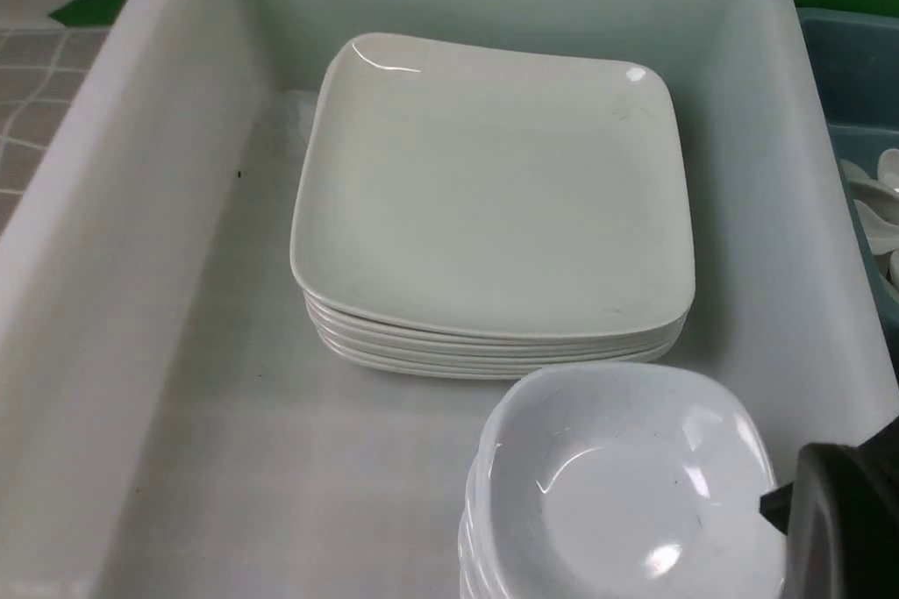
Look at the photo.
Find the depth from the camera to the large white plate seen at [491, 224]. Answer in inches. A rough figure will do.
19 inches

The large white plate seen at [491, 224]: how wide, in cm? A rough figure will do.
23 centimetres

